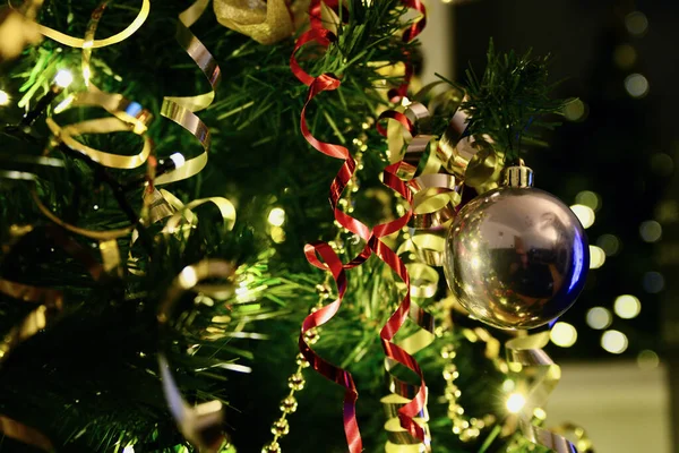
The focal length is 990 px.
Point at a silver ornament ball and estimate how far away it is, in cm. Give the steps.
Location: (516, 257)
Endpoints: (445, 261), (589, 254)
Apparent size = sqrt((589 - 445)^2 + (261 - 254)^2) = 144 px
True size ≈ 6.0 cm
Distance = focal length * true size / apparent size = 990 * 6.0 / 144 = 41.2 cm
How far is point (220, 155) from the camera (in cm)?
58.7
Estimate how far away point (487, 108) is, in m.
0.452
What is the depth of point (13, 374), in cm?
37.3
